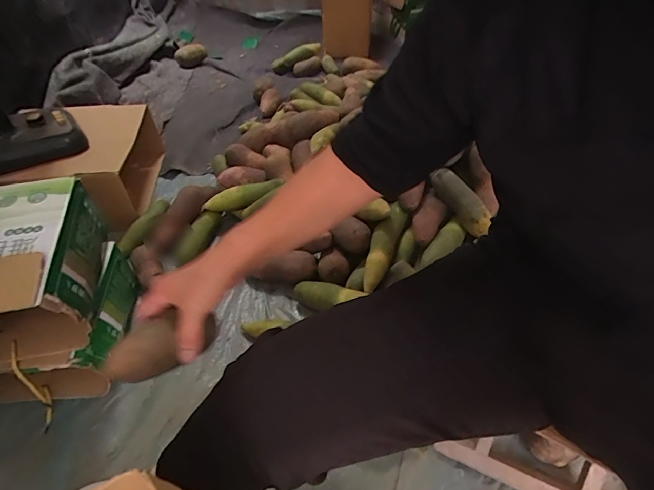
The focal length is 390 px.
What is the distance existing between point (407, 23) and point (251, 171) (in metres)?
1.376

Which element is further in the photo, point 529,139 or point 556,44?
point 529,139

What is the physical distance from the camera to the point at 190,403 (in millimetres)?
670

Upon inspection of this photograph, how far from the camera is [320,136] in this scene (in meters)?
0.982

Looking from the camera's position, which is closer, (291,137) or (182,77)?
(291,137)

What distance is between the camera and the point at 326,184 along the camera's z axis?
0.410 m

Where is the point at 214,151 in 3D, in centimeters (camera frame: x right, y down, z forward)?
(-37.8, -31.3, 130.0)

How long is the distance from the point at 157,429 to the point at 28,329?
0.268 m

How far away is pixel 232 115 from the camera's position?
1417 mm

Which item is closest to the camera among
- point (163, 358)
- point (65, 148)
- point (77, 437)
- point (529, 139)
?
point (529, 139)

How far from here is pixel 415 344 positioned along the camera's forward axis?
356mm

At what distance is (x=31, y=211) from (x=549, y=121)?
72.6 cm

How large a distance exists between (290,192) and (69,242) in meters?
0.418

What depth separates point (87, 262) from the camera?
650 millimetres

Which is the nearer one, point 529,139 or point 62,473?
point 529,139

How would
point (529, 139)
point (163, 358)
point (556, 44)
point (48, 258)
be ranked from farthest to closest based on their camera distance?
point (48, 258) → point (163, 358) → point (529, 139) → point (556, 44)

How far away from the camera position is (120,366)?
381mm

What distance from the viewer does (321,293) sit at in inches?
30.04

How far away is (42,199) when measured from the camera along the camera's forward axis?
2.123 ft

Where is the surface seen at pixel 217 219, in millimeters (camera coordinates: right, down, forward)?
(-270, -64, 961)

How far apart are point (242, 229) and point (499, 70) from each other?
282mm

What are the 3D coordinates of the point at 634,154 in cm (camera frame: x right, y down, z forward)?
(15.2, -4.5, 19.2)

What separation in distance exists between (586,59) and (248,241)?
0.318 m
